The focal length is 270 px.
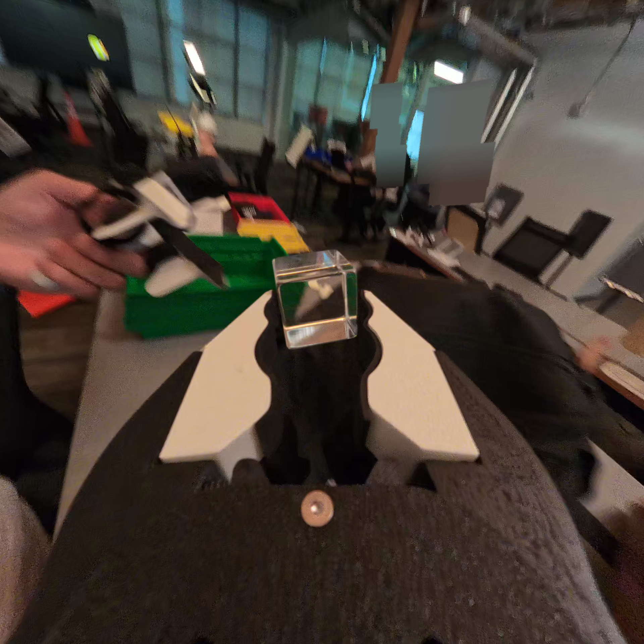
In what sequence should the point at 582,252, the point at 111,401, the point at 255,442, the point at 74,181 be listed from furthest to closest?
the point at 582,252 → the point at 111,401 → the point at 74,181 → the point at 255,442

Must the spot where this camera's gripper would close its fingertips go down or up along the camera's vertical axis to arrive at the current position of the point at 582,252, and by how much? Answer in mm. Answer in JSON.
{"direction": "up", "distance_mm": 524}

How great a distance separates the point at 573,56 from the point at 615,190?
1.849 metres

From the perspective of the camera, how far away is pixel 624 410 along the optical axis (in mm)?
1256

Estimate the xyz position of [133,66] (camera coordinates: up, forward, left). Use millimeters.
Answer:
(4281, 4528, 3162)

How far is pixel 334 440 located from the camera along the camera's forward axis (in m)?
0.305

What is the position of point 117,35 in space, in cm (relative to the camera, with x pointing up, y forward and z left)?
(417.4, 393.0, 297.4)

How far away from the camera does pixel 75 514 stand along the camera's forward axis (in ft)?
0.171

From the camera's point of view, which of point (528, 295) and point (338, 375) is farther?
point (528, 295)

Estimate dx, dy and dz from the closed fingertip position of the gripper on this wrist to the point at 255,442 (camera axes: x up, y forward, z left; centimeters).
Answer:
(-4.6, -8.3, 1.6)

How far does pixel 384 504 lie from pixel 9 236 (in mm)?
330

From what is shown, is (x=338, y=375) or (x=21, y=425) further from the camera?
(x=21, y=425)

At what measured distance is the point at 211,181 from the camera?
30.1cm

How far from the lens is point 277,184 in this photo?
4977 mm

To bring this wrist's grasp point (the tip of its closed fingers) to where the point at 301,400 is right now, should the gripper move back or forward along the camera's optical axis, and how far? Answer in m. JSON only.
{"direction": "forward", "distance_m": 0.179}

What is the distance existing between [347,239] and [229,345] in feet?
12.646

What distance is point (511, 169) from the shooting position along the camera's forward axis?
13.571 ft

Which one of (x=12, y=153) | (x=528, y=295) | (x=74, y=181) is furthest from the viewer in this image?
(x=12, y=153)

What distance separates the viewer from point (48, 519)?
45.6 cm

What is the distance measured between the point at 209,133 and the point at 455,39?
3.744m

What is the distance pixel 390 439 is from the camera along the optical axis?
0.219ft

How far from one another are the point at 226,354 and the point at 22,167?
5422 mm

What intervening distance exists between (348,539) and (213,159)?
351mm

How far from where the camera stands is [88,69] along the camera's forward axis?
3.928 metres

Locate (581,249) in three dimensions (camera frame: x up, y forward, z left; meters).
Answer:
(0.560, 2.095, -2.014)

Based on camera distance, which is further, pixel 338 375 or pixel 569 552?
pixel 338 375

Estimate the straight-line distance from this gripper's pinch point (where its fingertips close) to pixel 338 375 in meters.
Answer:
0.165
